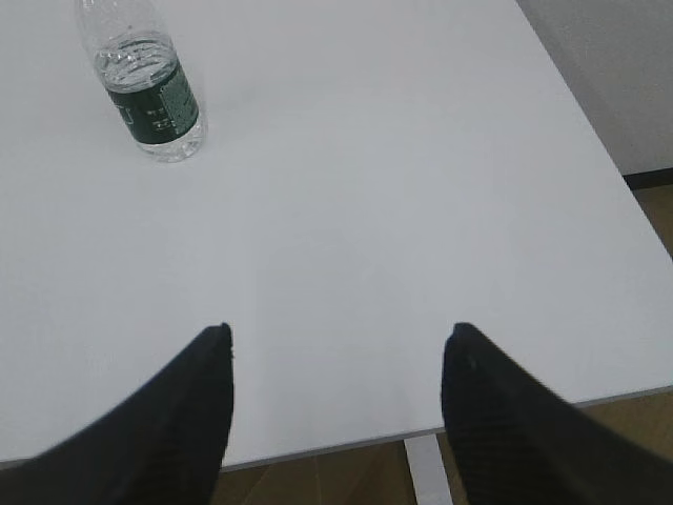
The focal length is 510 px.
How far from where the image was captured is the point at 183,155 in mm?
434

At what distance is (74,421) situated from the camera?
32.6 centimetres

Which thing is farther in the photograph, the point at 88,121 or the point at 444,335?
the point at 88,121

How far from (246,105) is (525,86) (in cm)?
25.4

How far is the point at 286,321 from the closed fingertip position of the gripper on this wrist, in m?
0.241

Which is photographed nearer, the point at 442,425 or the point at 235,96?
the point at 442,425

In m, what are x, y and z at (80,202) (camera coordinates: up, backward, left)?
(0.025, -0.417, 0.208)

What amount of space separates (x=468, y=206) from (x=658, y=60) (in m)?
0.746

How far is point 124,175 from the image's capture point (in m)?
0.432

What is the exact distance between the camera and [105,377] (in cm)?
34.1

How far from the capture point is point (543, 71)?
48.1cm

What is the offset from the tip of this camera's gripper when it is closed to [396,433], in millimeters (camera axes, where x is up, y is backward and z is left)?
(-97, -196, -37)

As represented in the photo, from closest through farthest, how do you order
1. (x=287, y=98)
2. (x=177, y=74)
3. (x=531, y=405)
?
1. (x=531, y=405)
2. (x=177, y=74)
3. (x=287, y=98)

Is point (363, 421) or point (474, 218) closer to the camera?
point (363, 421)

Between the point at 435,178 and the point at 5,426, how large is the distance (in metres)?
0.345

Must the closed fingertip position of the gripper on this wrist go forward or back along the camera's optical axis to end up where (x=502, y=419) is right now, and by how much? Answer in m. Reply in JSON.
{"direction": "back", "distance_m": 0.038}

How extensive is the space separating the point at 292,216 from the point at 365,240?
0.061 metres

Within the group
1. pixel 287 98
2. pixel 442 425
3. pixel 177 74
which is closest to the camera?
pixel 442 425

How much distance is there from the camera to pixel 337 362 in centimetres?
34.0

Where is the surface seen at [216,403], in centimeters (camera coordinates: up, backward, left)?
(-3.4, -10.3, 2.4)

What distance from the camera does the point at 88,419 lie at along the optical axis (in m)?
0.327

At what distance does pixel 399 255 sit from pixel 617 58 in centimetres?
74.9

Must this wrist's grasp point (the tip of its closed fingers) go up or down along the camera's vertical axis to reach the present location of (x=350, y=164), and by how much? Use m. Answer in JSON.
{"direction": "up", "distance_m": 0.083}

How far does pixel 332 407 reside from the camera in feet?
1.067

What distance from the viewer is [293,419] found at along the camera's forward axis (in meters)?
0.322

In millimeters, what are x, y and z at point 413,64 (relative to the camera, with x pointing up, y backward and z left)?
(161, -493, -71)

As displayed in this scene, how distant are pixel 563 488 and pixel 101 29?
14.99 inches
